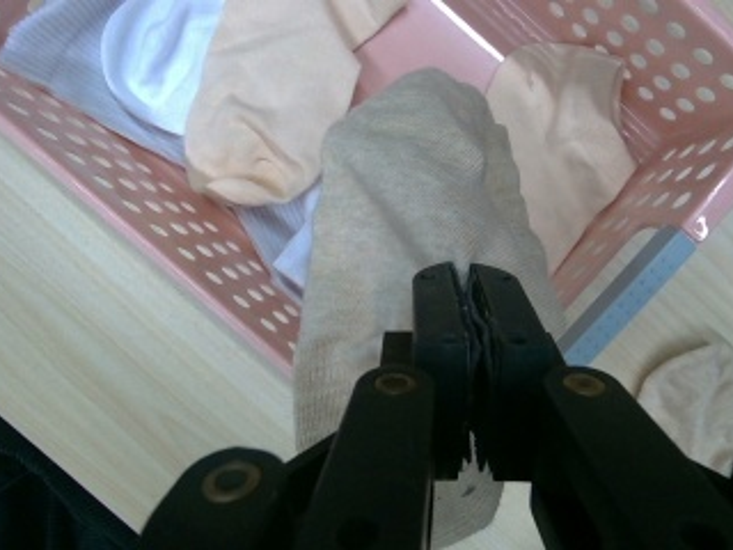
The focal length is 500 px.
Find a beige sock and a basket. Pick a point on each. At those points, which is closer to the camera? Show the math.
Beige sock: at (555, 85), depth ≈ 25.7 cm
Basket: at (706, 97), depth ≈ 21.6 cm
Depths: 21.6 < 25.7
Closer: basket
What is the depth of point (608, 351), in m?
0.28
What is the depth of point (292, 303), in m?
0.25
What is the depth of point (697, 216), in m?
0.19
